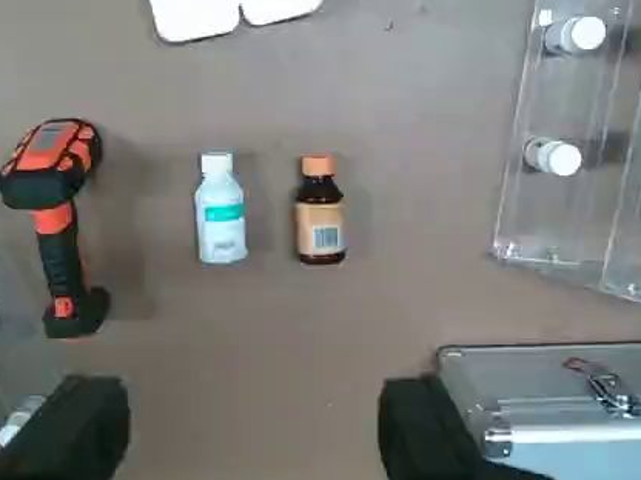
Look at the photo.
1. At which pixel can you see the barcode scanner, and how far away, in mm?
x=56, y=220, 497 mm
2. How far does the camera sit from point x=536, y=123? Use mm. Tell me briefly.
569 mm, roughly.
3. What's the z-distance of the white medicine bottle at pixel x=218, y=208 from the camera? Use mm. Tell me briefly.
Roughly 537 mm.
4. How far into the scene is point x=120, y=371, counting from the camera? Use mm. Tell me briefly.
621 mm.
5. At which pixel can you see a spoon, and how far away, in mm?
I can't see the spoon here.
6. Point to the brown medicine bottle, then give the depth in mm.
x=319, y=211, 543 mm
